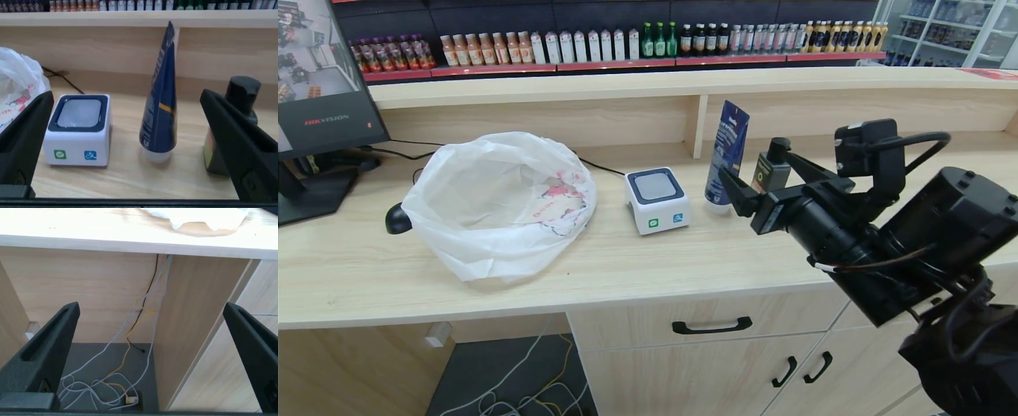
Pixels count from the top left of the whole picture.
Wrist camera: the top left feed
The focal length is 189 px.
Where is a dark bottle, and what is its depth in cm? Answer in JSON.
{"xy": [242, 95], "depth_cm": 21.2}
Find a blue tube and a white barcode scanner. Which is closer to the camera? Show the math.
Blue tube: at (160, 98), depth ≈ 22.5 cm
White barcode scanner: at (79, 130), depth ≈ 28.0 cm
Compare the depths: 22.5 < 28.0
Closer: blue tube
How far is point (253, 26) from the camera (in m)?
0.361
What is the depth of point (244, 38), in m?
0.459
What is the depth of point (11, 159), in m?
0.072
